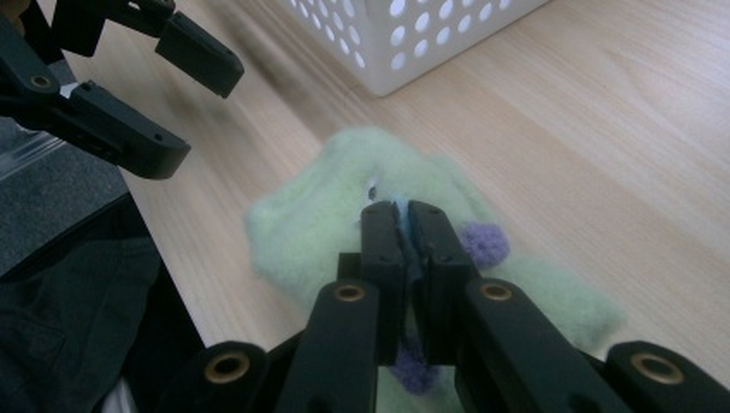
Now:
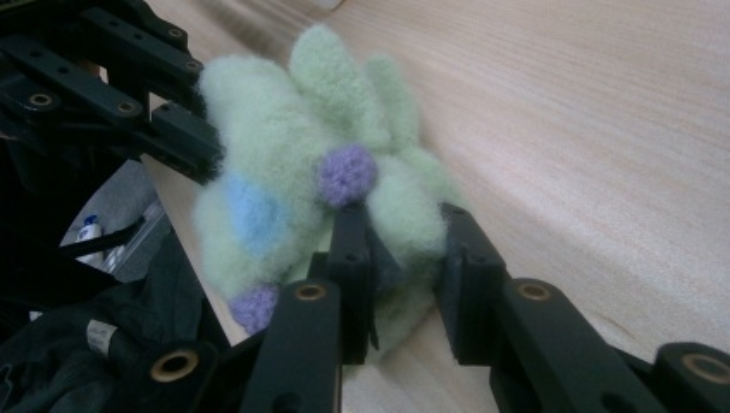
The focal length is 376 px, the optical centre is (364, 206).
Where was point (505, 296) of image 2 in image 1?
on the gripper
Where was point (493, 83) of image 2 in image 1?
[524, 230]
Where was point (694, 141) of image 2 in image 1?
[664, 332]
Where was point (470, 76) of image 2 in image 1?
[506, 217]
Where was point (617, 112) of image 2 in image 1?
[615, 291]
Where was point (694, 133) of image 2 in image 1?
[664, 326]
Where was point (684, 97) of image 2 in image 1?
[659, 295]
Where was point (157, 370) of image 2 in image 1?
on the gripper
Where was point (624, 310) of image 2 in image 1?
out of view
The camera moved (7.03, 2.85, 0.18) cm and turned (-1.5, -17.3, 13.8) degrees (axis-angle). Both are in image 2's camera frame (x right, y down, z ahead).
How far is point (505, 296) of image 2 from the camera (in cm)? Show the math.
Match in image 1: it moves with the camera, so can't triangulate
Estimated depth ≈ 6.7 cm
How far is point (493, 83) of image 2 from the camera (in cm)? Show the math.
Match in image 1: (524, 230)
Lens distortion: small
Corrected for the turn = (524, 230) rotated by (1.5, 17.3, -13.8) degrees = (682, 162)
Parallax in x = 682 - 493 = 189 px
Pixels from centre = 682 - 364 = 318 px
Depth = (focal length * move right - pixels from centre * move ahead) / parallax = (376 * 7.03 - 318 * 0.18) / 189 = (2643.28 - 57.24) / 189 = 2586.04 / 189 = 13.7 cm
